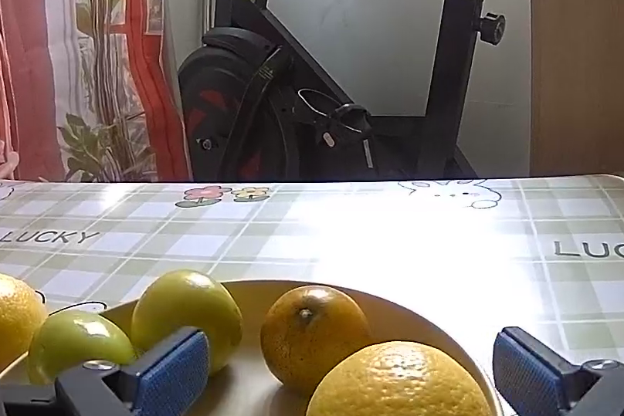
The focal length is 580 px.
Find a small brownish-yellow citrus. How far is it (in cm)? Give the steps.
Location: (315, 337)
Endpoints: (267, 367), (353, 299)
Size in the image = √((353 - 267)² + (367 - 299)²) = 110 px
Actual size ≈ 4.1 cm
Depth = focal length · actual size / size in the image = 580 · 4.1 / 110 = 21.6 cm
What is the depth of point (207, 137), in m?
1.335
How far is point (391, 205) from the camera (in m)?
0.413
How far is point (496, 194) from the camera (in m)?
0.413
